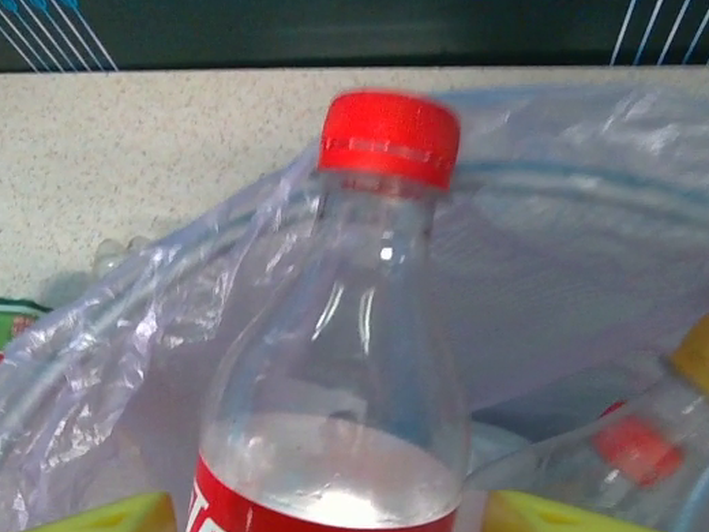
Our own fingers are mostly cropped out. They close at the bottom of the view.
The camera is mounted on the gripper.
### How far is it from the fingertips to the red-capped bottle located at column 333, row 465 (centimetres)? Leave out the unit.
1.5

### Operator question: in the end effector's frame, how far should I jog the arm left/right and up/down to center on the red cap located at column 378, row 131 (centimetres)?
right by 1.0 and up by 5.8

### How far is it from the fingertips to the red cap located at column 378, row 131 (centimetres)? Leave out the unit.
7.6

